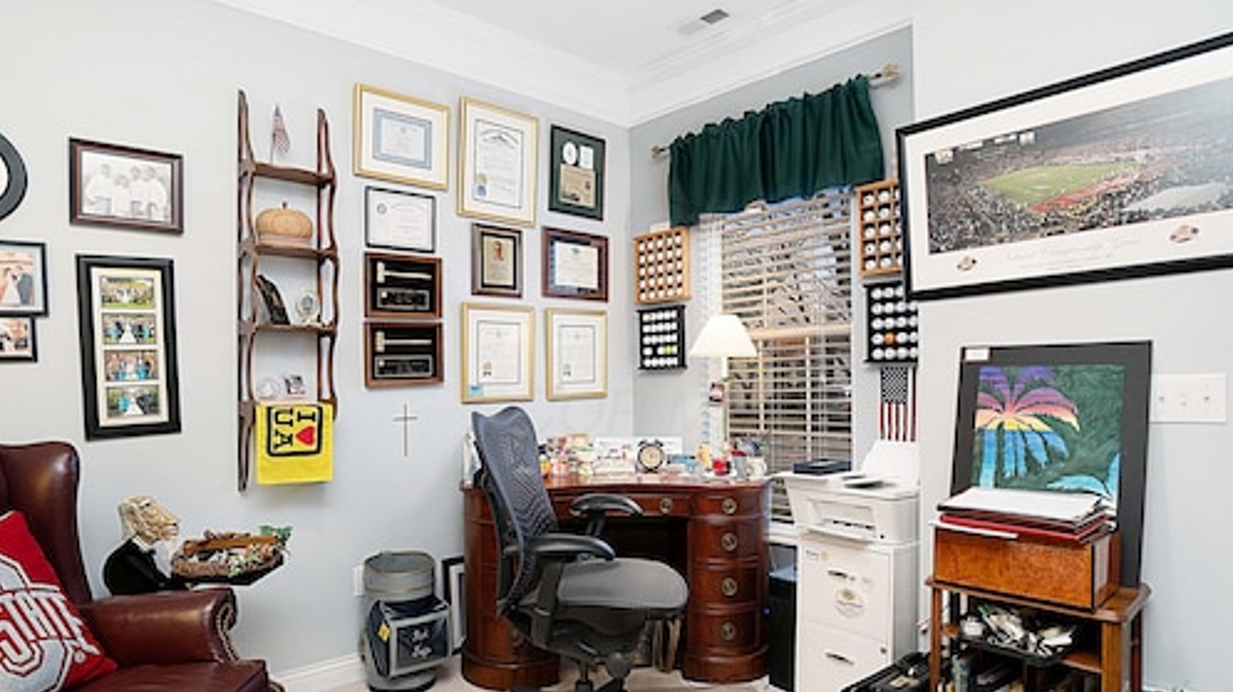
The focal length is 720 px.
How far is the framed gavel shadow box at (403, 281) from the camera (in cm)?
313.1
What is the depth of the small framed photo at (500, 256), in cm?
344.7
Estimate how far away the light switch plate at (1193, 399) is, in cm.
193.8
